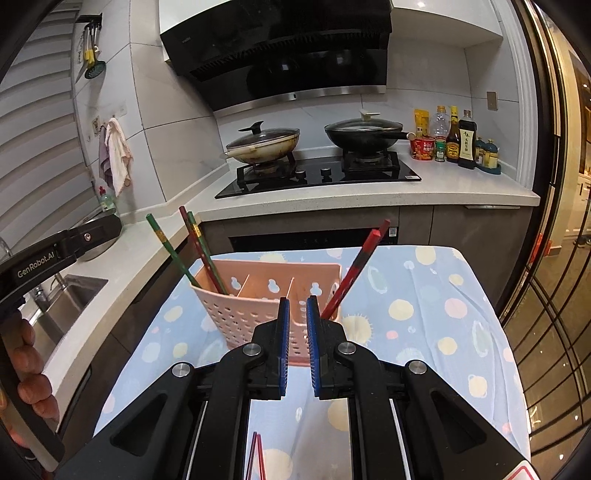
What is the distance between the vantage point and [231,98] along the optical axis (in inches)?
36.81

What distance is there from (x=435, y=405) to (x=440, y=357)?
297mm

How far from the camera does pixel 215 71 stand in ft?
2.480

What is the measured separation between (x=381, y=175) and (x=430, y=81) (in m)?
0.728

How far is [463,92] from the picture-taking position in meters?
0.765

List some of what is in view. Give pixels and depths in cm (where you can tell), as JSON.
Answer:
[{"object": "blue dotted cloth", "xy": [425, 314], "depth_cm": 33.4}, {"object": "pink perforated utensil holder", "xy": [259, 295]}]

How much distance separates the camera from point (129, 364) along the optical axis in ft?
1.033

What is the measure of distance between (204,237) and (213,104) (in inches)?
28.57

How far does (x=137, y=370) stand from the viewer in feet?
0.999

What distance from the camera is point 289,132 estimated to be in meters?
0.831

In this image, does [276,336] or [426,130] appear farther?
[426,130]

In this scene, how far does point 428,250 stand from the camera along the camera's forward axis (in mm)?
450

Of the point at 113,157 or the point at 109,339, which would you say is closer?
the point at 109,339

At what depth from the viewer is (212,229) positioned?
79.6 centimetres

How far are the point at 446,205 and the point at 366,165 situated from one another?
354mm

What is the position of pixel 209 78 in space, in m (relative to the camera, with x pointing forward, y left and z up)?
(0.806, 0.413, 0.804)

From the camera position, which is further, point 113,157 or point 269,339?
point 113,157

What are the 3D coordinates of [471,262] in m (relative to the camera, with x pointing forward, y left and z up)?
(0.708, -0.683, -0.056)
